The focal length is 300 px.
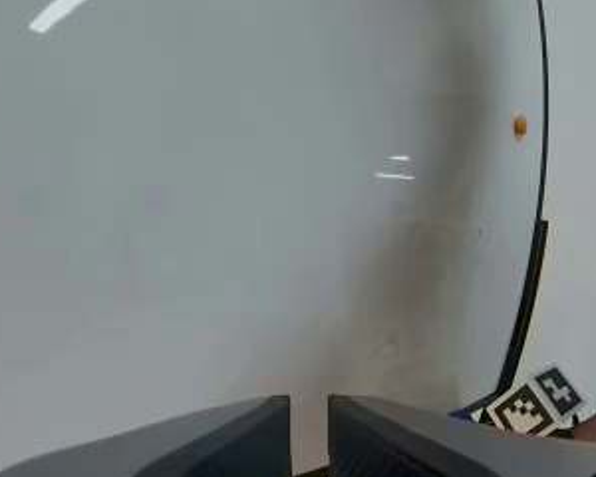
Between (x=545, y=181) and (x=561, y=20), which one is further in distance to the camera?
(x=561, y=20)

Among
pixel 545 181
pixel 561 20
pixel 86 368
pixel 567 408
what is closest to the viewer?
pixel 86 368

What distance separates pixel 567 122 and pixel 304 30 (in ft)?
2.447

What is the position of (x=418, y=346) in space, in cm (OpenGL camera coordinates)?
(13.4, -12.1, -30.8)

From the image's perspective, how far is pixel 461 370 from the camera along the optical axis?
36.4 cm

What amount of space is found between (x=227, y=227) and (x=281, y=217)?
40mm

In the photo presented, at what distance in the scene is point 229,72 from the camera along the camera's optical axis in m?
0.185

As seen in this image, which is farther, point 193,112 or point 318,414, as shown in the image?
point 318,414

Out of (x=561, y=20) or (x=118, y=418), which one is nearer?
(x=118, y=418)

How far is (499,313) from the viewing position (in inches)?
15.46

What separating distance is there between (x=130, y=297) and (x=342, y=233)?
0.162 metres

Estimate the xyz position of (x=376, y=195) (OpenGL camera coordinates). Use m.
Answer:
(0.068, 0.037, -0.253)

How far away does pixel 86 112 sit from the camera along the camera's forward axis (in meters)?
0.150

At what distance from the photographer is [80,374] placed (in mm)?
162

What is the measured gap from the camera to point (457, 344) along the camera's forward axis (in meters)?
0.348

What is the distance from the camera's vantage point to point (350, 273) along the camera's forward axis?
0.250 meters

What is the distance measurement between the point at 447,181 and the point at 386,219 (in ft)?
0.322

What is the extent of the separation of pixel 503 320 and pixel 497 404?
178mm

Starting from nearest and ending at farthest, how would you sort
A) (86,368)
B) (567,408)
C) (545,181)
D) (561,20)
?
(86,368)
(567,408)
(545,181)
(561,20)

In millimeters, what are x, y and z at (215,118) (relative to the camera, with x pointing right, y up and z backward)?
(-54, 78, -185)

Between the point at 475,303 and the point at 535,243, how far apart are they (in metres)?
0.190

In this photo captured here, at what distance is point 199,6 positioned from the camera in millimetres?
168

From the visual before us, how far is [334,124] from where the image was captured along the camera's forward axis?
0.226 m
